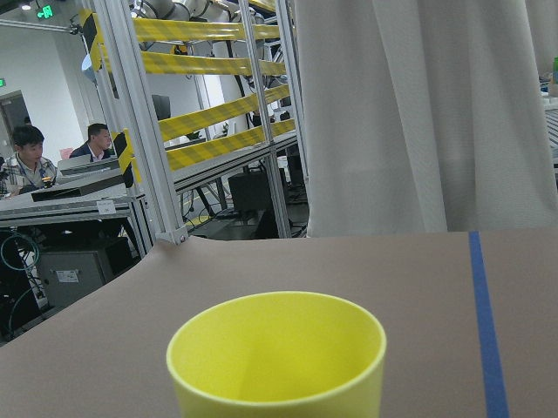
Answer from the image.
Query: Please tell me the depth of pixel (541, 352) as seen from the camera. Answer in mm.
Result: Somewhere near 247 mm.
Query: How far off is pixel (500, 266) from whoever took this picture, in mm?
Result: About 361 mm from the camera.
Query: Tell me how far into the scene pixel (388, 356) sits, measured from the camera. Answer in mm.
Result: Looks like 269 mm.
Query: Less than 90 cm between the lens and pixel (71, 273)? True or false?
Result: false
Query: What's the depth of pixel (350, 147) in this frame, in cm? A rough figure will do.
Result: I'd say 106 cm.
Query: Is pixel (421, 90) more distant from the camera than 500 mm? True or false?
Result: true
